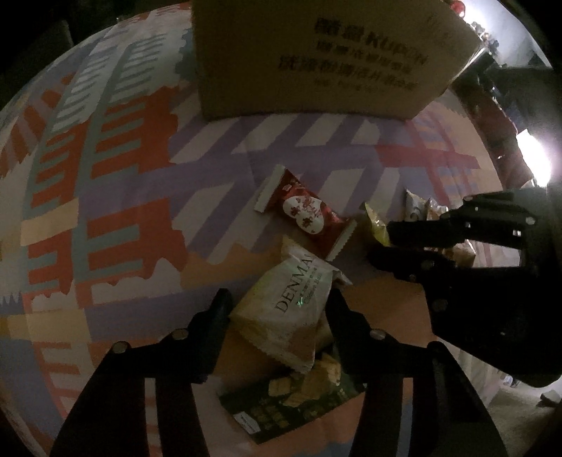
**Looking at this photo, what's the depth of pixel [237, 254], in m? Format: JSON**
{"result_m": 0.131}

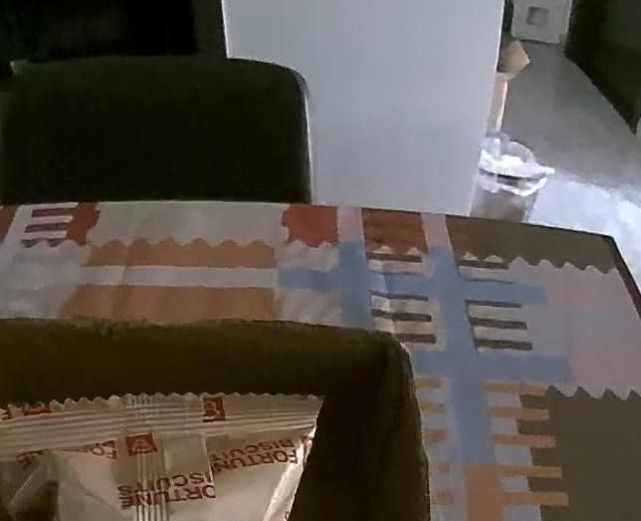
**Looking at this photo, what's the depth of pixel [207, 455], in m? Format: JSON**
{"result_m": 0.102}

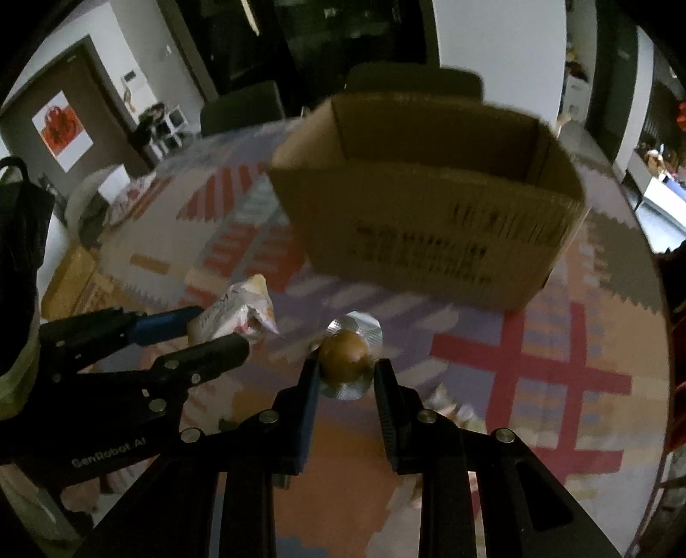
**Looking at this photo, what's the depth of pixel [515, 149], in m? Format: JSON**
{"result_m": 0.203}

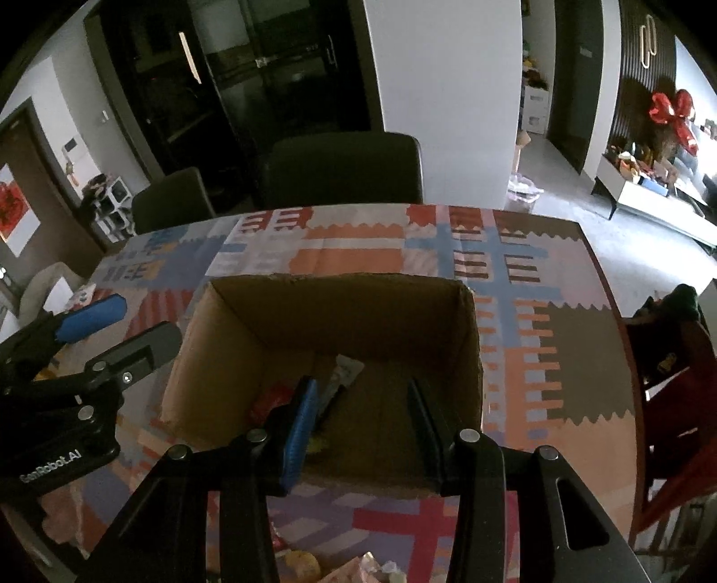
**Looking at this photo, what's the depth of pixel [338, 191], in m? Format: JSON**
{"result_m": 0.559}

